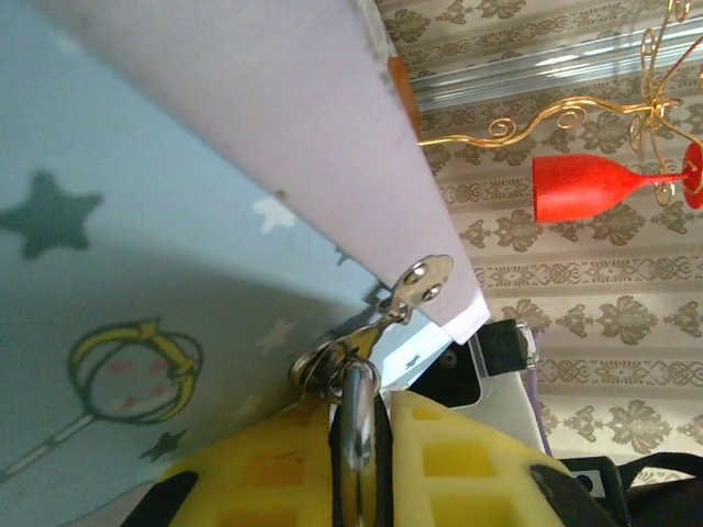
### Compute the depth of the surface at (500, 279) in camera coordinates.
65.9 centimetres.

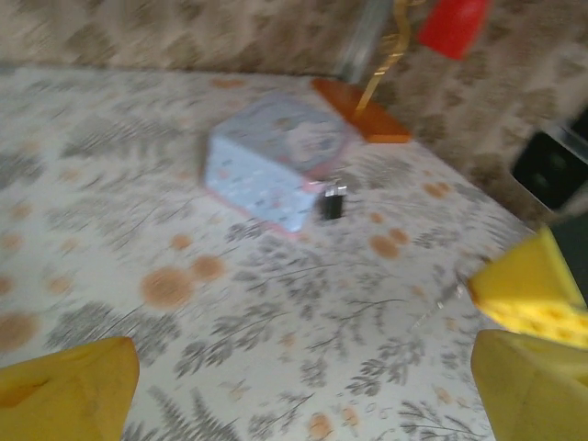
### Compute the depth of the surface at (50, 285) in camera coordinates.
26.7 centimetres.

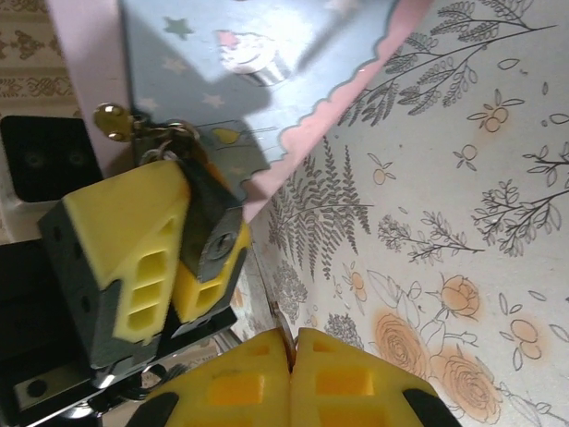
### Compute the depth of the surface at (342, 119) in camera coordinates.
19.7 centimetres.

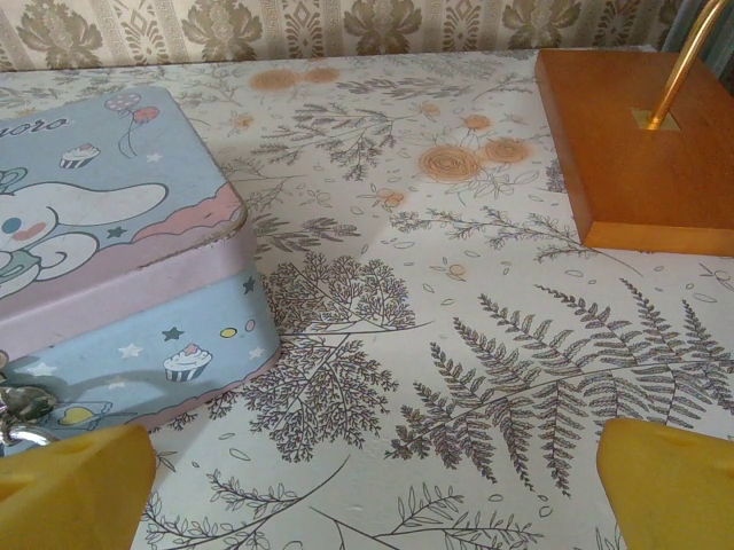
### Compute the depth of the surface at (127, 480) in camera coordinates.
8.5 centimetres.

